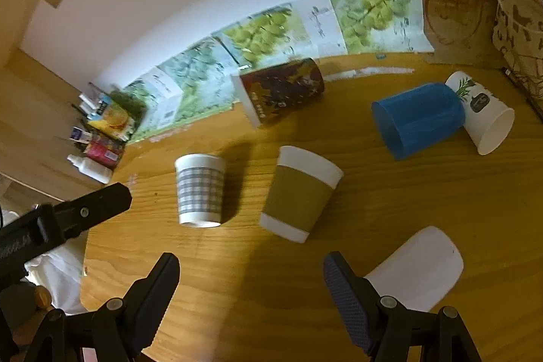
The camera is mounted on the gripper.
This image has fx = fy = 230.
Input: In terms of the image's left and right, which way does the white cup at (201, 173) go to reach the brown sleeved cup at (306, 179)?
Output: right
Input: The white cup at (201, 173) is staying where it is; to get the blue cup at (418, 118) there, must it go farther from the camera or closer to it?
Output: farther
Input: If the fingers spread to 3 cm, is the brown sleeved cup at (306, 179) narrow enough for them? Return a boolean.
Output: false
